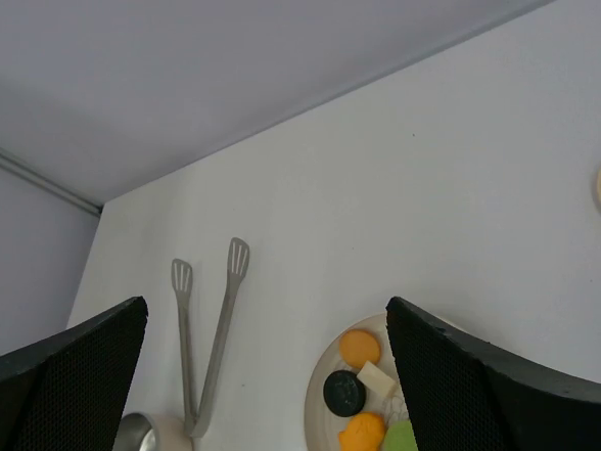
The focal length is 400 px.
Compared with the fingertips, the pale round plate at (322,426) sits off to the side by 2.1 inches right.
Measured against the claw, the orange fish at (363,435) lies right.
The Euclidean distance from the gripper fingertips to the green cookie at (400,445) is 11.4 inches.
